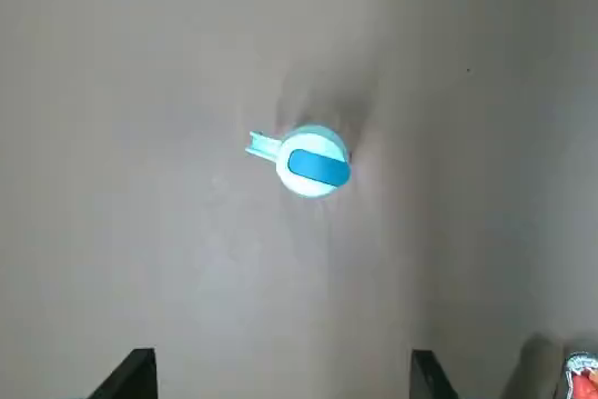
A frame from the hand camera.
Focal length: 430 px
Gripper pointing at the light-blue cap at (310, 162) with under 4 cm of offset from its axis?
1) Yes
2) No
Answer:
2)
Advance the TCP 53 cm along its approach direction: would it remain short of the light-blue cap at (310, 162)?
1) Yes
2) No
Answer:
2)
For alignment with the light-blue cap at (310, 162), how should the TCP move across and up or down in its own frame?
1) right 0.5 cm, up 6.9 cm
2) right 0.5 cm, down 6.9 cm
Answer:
1)
